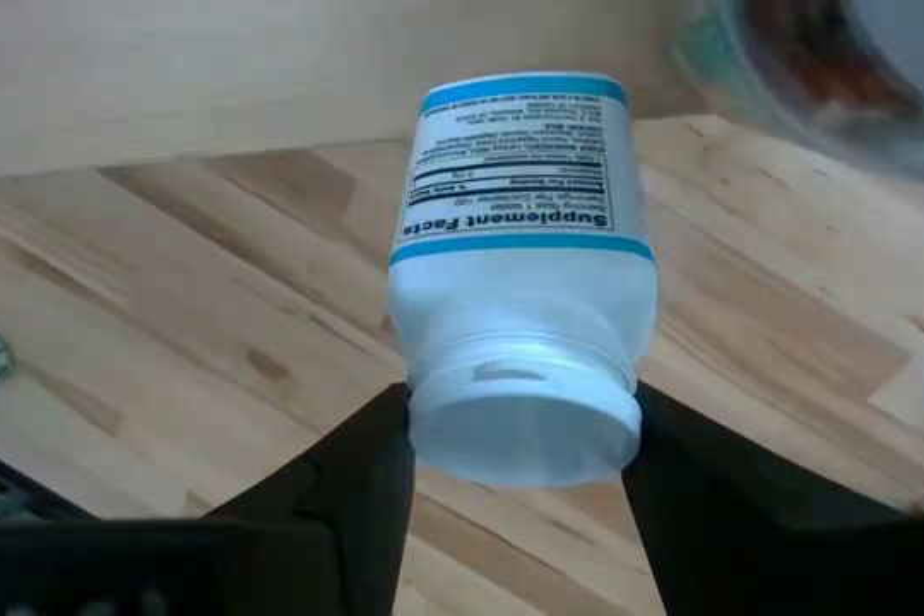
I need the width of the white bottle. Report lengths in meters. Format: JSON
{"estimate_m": 0.044}
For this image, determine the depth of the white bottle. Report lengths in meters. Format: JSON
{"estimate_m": 0.087}
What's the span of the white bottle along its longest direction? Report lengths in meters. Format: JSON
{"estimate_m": 0.076}
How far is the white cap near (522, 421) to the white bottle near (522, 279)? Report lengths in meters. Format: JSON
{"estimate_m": 0.022}
